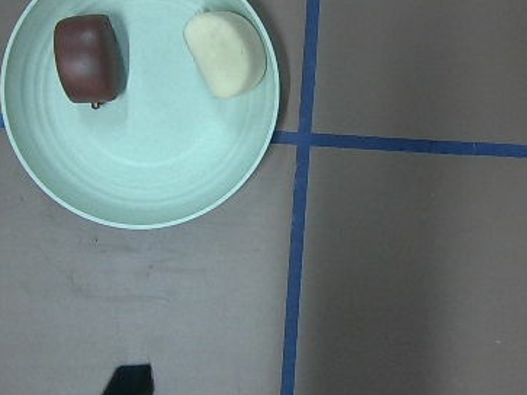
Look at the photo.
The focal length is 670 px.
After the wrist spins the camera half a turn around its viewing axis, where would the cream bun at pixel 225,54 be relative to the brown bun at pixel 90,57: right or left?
left
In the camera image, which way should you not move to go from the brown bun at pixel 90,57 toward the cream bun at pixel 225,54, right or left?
left
